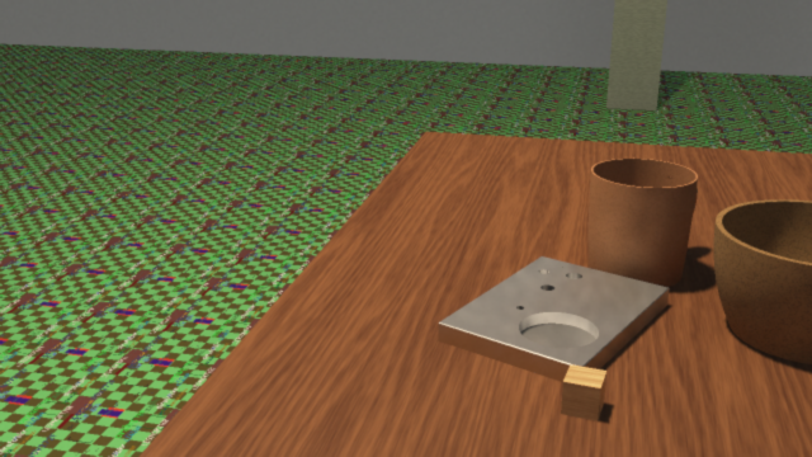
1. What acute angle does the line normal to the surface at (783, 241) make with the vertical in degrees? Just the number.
80
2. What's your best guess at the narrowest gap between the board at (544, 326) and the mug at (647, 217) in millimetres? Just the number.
8
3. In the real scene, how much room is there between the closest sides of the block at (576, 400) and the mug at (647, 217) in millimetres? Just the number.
153
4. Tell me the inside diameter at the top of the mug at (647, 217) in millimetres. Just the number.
69
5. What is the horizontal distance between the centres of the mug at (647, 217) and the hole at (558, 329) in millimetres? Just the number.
138
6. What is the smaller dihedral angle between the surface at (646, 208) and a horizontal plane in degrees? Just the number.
89
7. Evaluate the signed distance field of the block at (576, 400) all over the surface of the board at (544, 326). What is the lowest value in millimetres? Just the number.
10
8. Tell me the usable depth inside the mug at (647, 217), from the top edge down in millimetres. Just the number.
69
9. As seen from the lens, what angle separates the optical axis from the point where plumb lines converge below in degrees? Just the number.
70
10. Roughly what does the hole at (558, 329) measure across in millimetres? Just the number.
47
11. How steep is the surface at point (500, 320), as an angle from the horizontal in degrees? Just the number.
0
